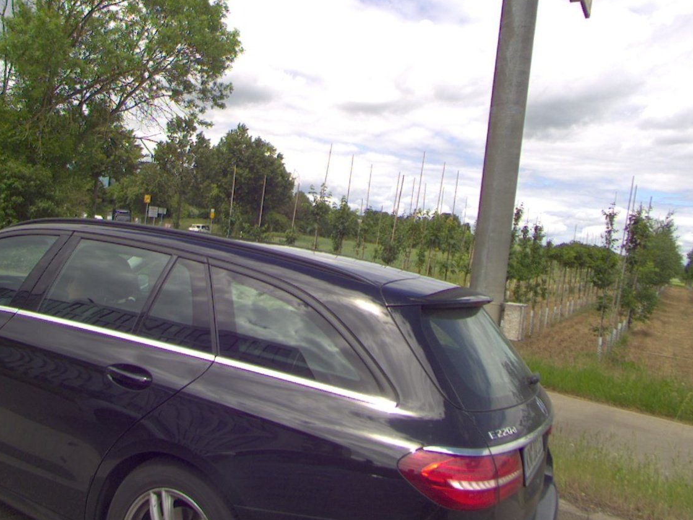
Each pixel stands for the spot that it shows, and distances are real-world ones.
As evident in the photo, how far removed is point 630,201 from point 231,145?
46.4 metres

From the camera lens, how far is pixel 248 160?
191ft

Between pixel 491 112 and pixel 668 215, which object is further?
pixel 668 215

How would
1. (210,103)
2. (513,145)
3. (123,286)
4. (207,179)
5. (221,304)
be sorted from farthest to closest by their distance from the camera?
(207,179) → (210,103) → (513,145) → (221,304) → (123,286)

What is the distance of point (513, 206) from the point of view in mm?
5473

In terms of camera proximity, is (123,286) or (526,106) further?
(526,106)

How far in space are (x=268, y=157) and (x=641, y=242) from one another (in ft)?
187

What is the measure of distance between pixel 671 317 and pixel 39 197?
34.6 m

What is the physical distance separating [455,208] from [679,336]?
13.7 meters

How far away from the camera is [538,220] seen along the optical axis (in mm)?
19243

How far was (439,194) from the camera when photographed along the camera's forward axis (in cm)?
1846

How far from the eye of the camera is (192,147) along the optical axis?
50.0 meters

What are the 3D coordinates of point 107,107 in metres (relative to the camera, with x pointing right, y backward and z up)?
(-8.82, -21.51, 5.40)

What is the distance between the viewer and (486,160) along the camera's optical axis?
551cm

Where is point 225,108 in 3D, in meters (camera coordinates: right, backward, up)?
(-5.27, -25.96, 6.34)

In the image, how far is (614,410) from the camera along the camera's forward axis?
10.5 metres

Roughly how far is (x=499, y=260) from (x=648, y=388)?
709 cm

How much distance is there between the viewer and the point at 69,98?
63.4 ft

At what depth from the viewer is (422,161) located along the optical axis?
55.5 feet

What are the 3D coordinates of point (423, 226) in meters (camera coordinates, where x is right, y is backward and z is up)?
(2.09, -17.33, 0.92)

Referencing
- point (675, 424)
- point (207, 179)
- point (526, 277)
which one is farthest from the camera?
point (207, 179)

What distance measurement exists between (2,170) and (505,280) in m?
16.0
